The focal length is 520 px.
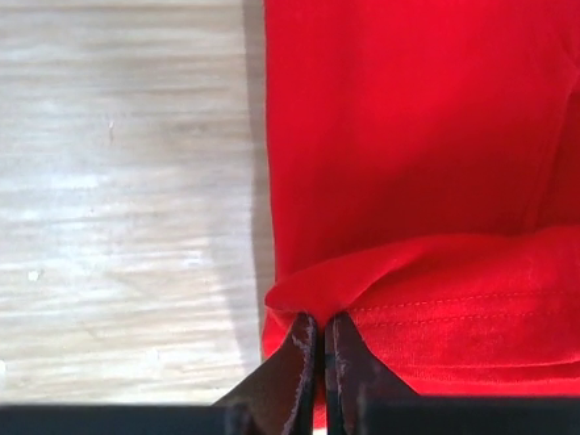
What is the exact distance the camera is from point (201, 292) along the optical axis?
224 millimetres

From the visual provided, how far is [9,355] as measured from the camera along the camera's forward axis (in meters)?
0.23

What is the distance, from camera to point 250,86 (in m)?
0.19

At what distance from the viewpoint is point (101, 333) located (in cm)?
22.9

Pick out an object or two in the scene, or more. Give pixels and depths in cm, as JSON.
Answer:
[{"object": "stitched hem", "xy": [533, 308], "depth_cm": 15.2}]

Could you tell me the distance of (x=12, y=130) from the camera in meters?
0.19

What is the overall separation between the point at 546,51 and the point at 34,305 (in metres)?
0.22

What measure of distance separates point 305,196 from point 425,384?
0.08 metres

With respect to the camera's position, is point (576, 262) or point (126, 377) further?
point (126, 377)

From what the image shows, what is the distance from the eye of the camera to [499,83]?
0.595 ft

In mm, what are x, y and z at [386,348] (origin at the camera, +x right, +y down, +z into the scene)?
(29, 39, 151)

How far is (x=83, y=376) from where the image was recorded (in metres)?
0.24

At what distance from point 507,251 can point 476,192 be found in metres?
0.05

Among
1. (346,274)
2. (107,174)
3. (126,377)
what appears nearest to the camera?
(346,274)

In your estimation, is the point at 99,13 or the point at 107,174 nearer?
the point at 99,13

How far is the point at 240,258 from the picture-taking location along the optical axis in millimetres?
218

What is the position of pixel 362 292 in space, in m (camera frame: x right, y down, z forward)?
(0.021, 0.022, 0.146)

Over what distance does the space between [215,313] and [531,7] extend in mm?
171
